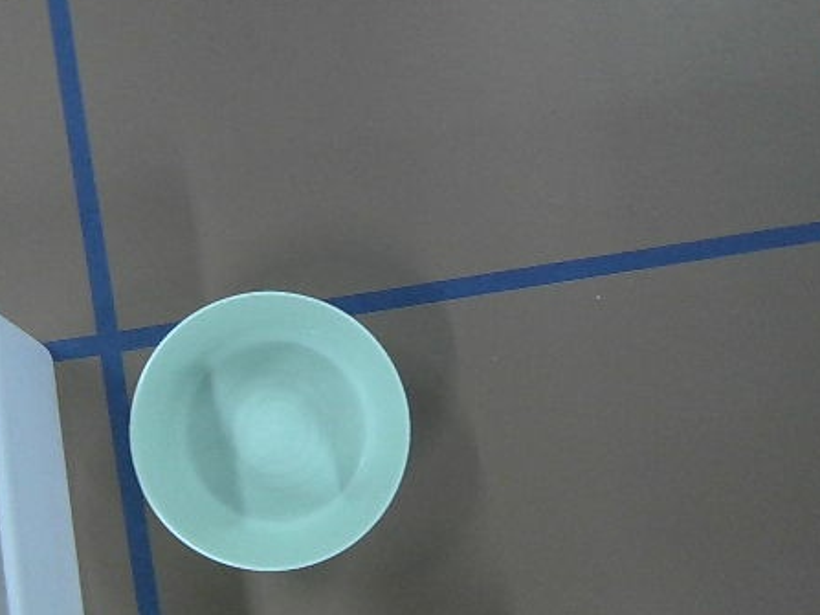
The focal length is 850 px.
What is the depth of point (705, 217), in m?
0.420
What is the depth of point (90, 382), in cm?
41.5
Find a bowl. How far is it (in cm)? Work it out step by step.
Location: (268, 432)
Edge pixels: (131, 432), (410, 432)
Apparent size = 410 − 131 = 279 px
Actual size ≈ 12.4 cm
Distance = focal length × actual size / apparent size = 850 × 12.4 / 279 = 37.8 cm
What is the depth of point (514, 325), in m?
0.415
